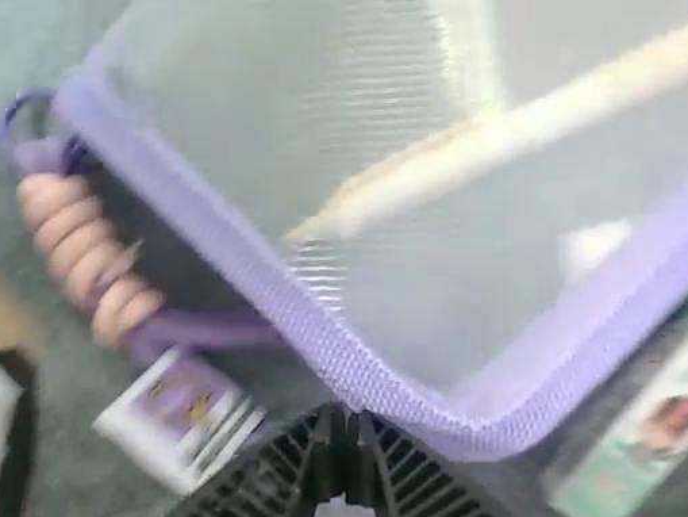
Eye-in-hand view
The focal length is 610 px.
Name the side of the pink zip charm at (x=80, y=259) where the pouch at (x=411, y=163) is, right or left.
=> right
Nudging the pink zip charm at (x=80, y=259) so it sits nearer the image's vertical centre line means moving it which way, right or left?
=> right
